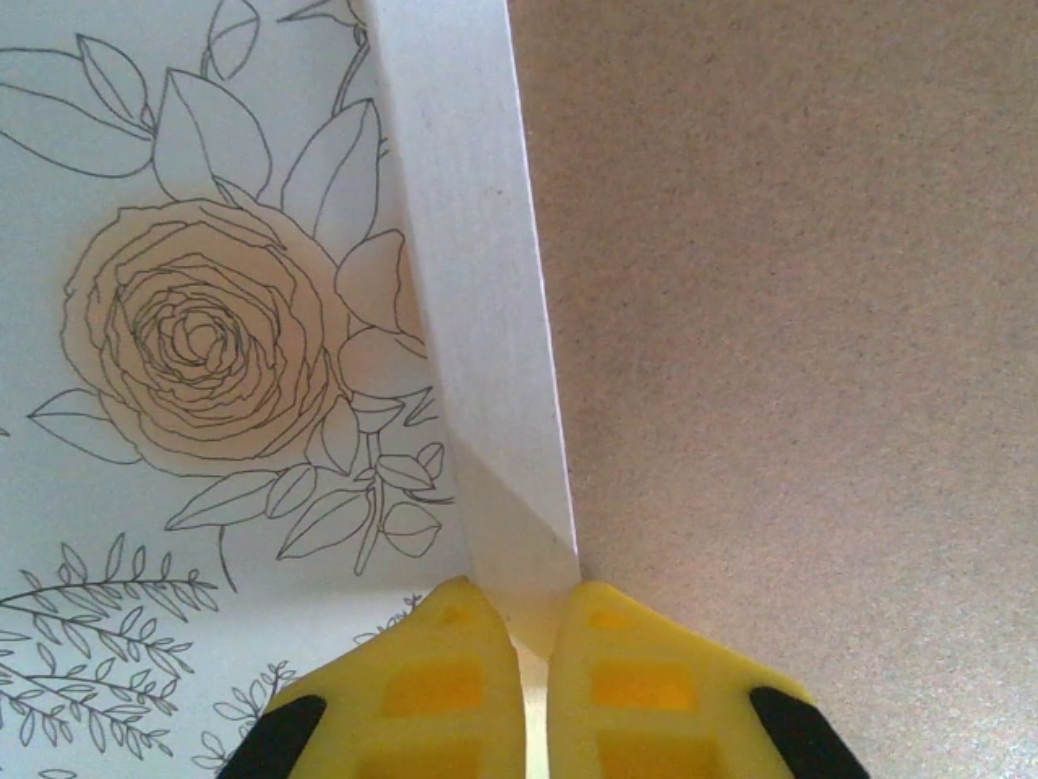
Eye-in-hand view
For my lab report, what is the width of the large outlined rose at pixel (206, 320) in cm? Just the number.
4.0
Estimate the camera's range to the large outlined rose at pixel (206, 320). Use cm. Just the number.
9.0
